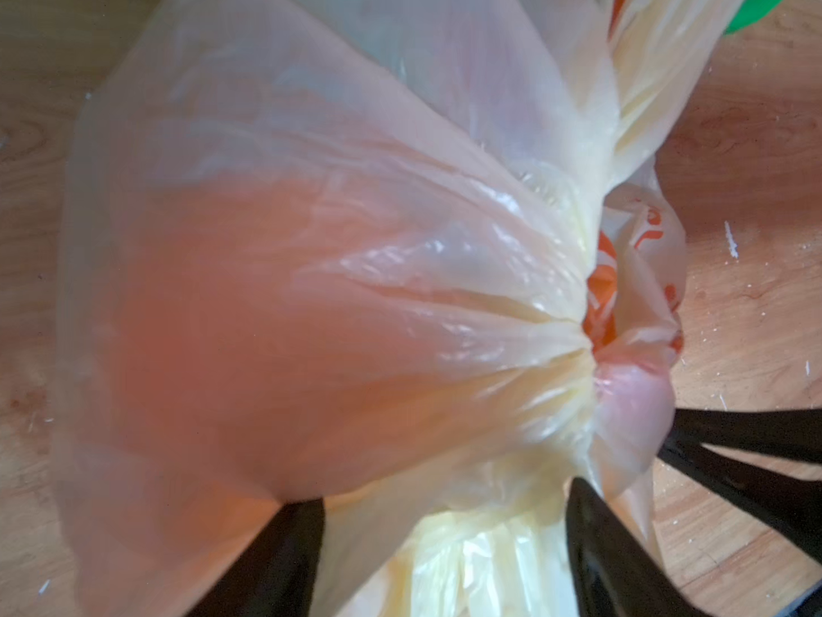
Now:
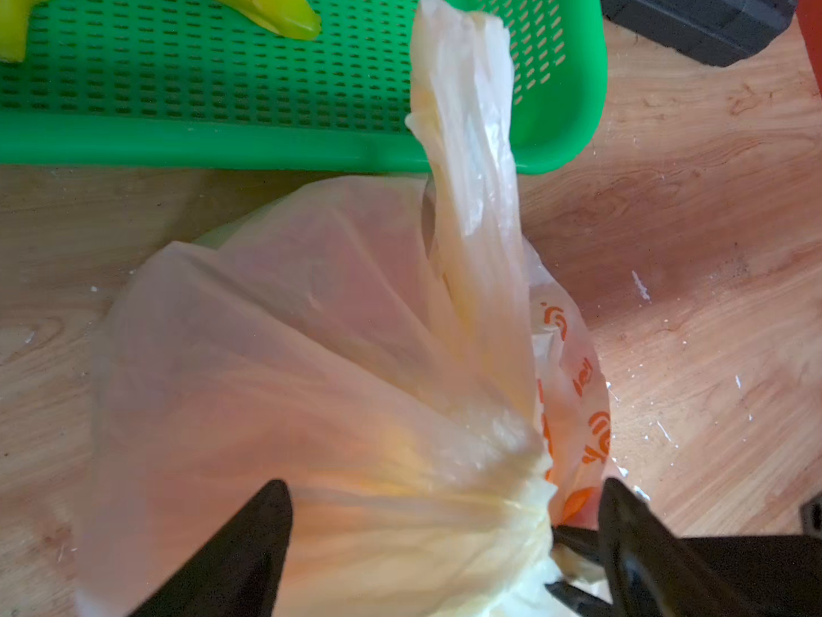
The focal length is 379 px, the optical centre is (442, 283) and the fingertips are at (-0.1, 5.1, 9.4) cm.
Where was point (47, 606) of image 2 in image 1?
[12, 482]
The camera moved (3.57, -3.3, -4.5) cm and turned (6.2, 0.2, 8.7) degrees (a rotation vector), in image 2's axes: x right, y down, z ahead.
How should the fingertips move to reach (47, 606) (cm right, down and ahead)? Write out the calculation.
Match in image 1: (12, 482)
Lens distortion: small
Corrected for the turn = (12, 482) rotated by (-6.2, -0.2, -8.7) degrees = (17, 609)
Disparity in x = 17 − 47 = -30 px
Pixels from centre = 17 − 442 = -425 px
Depth = (focal length × move right − pixels from centre × move ahead) / disparity = (379 × 3.57 − (-425) × (-4.5)) / (-30) = (1353.03 − 1912.5) / (-30) = -559.47 / (-30) = 18.6 cm
Right of the camera ≈ -19.4 cm
Down from the camera ≈ 14.8 cm
Offset = (right, down, depth) − fingertips = (-19.4, 14.8, 18.6) − (-0.1, 5.1, 9.4) = (-19.3, 9.7, 9.2) cm
Would closing now pinch that exact spot? no
